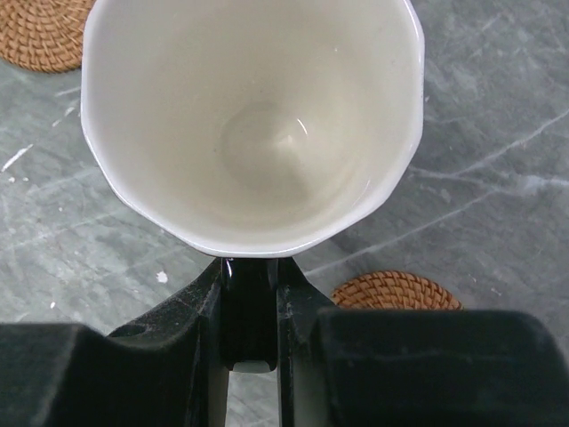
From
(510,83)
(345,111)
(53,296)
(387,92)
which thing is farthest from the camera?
(510,83)

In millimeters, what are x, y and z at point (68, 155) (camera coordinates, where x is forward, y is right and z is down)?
(234, -135, -36)

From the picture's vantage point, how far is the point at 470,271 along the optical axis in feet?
0.793

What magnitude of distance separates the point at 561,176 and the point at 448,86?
0.299ft

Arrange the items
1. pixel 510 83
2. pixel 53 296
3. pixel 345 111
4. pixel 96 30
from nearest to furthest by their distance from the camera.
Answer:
pixel 96 30, pixel 345 111, pixel 53 296, pixel 510 83

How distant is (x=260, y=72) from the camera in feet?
0.456

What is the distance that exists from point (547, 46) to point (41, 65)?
32.2 centimetres

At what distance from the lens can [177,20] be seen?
4.20 inches

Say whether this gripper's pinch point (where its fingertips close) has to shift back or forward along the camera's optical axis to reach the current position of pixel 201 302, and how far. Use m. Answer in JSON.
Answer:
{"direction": "back", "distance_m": 0.058}

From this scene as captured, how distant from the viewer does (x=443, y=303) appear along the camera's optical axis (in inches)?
9.30

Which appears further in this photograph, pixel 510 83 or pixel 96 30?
pixel 510 83

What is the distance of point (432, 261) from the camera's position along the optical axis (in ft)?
0.790

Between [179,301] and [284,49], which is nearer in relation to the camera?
[179,301]

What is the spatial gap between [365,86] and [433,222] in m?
0.146

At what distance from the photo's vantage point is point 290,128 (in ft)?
0.516

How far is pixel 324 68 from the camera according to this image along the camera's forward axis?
131 mm

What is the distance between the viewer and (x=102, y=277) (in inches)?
9.09

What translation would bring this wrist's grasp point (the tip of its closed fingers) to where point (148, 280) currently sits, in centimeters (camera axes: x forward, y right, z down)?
(8.3, -7.2, 2.3)

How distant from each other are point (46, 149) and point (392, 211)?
0.717 ft

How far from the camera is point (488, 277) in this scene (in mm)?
242

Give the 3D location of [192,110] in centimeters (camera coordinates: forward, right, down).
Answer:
(12.9, -3.1, -3.5)

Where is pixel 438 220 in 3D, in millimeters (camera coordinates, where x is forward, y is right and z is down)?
(242, 96, 4)

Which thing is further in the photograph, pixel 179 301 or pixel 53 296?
pixel 53 296

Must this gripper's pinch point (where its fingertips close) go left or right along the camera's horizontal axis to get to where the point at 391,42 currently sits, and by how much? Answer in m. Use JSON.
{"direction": "right", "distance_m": 0.040}

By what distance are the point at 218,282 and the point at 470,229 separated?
191 mm

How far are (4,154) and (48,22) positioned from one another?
86 mm

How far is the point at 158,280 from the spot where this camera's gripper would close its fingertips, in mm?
109
